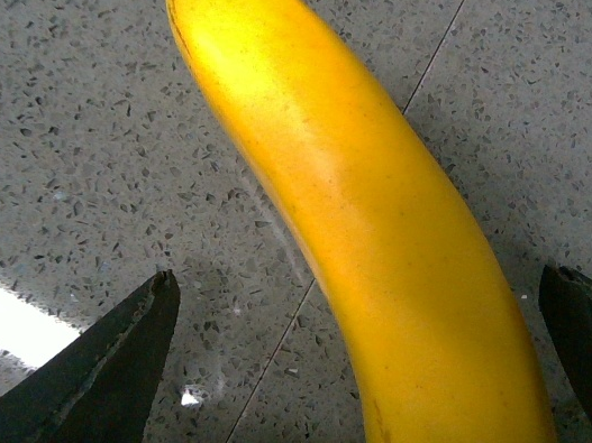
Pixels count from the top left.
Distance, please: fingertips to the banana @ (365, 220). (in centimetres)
Approximately 2.4 centimetres.
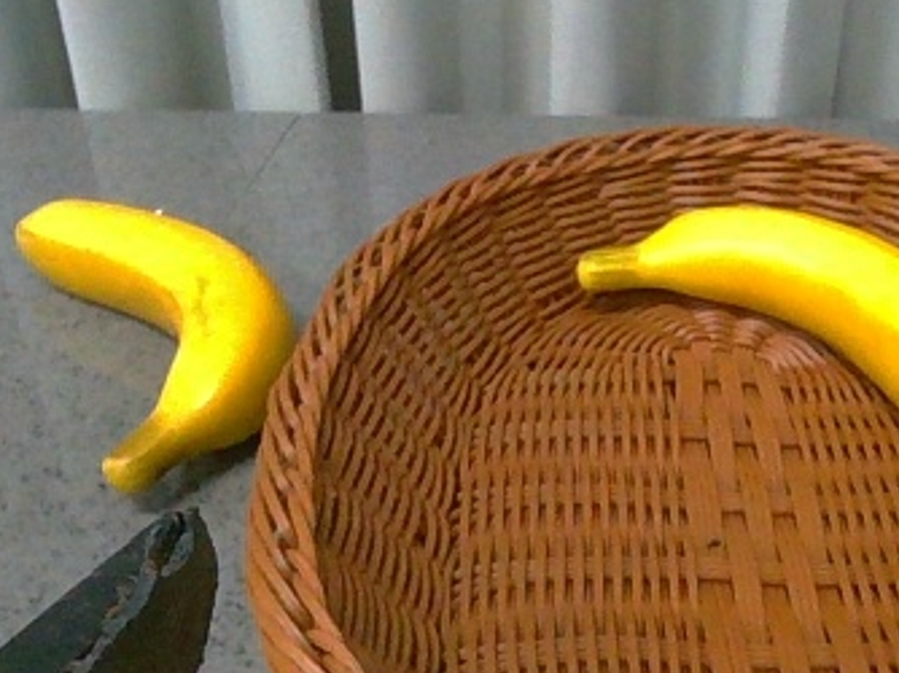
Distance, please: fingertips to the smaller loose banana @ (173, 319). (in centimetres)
Approximately 31.8 centimetres.
